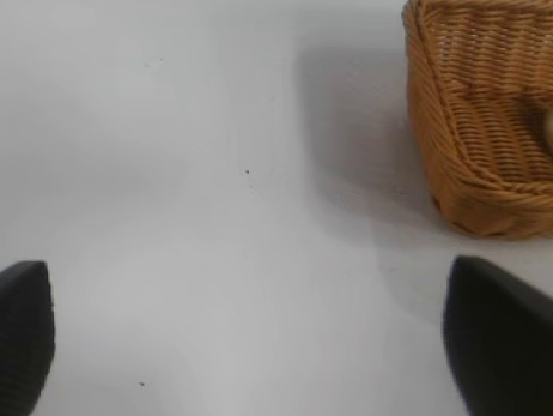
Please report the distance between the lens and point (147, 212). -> about 41.5cm
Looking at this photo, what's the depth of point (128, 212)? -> about 41.3cm
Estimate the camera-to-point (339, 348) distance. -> about 37.3cm
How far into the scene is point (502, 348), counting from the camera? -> about 10.4cm
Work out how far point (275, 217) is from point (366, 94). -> about 15.4cm
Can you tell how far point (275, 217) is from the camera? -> about 42.5cm
